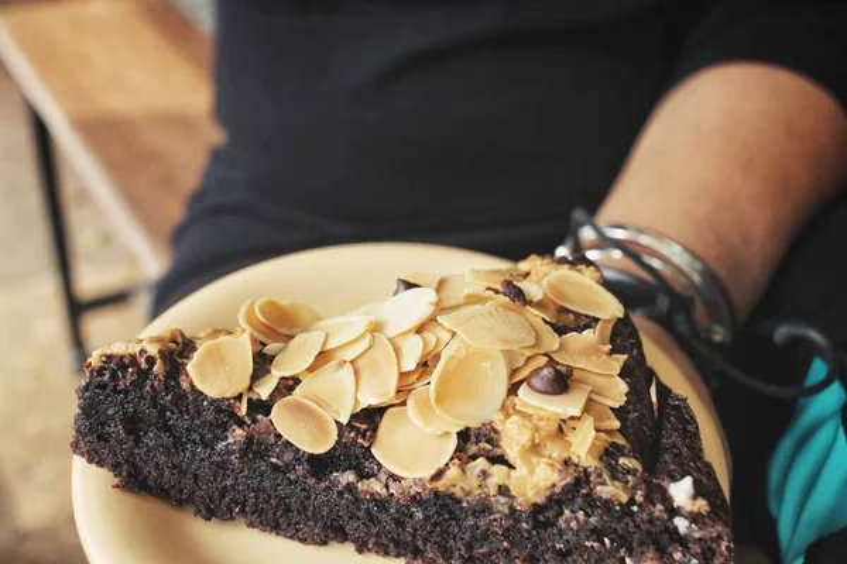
* **distance camera to the silver bangle bracelet located at x=668, y=267 (metres):** 0.48
